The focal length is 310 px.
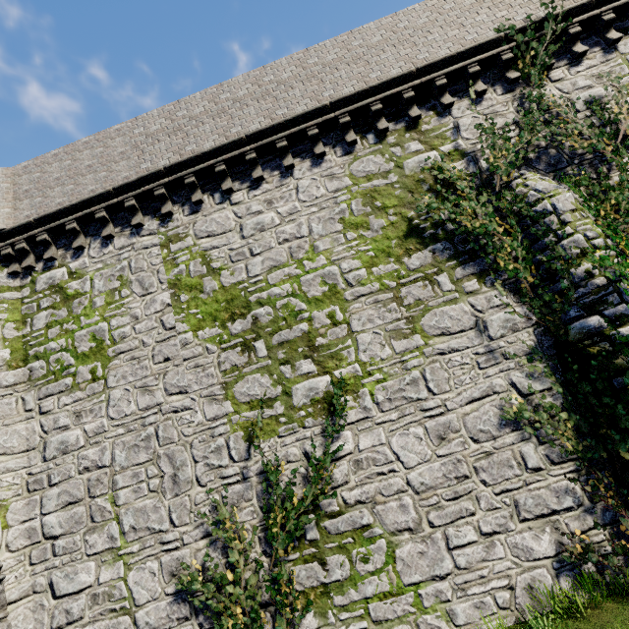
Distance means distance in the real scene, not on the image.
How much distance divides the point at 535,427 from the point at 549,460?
0.69 meters

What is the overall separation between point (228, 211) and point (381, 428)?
742 centimetres

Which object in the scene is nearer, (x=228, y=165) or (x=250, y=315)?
(x=250, y=315)

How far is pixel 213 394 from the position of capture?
806cm

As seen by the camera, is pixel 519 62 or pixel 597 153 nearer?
pixel 597 153

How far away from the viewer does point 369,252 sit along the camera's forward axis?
8500mm

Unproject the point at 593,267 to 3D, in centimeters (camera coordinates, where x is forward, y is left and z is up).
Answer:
(680, -603, 101)

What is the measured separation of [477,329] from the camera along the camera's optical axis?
757cm

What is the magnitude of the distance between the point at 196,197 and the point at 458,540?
11.0 meters

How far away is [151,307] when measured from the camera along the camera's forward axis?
29.5ft

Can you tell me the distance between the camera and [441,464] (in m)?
6.92

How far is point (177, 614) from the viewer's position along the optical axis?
6875mm

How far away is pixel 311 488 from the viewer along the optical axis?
6.98 metres

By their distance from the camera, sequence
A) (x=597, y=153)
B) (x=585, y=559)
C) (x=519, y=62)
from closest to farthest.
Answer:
(x=585, y=559), (x=597, y=153), (x=519, y=62)

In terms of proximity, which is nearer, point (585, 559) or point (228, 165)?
point (585, 559)

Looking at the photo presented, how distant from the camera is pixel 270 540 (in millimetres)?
6863

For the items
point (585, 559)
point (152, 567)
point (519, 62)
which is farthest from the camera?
point (519, 62)

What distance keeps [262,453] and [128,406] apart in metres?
4.03

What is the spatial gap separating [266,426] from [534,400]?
6.14 meters

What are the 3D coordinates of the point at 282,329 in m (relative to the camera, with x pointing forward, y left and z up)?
(8.27, 0.84, -0.40)

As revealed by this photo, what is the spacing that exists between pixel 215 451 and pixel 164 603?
327 cm

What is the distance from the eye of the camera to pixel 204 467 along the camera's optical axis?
300 inches

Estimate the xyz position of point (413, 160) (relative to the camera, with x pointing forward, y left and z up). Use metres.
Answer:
(9.05, -2.84, 4.43)
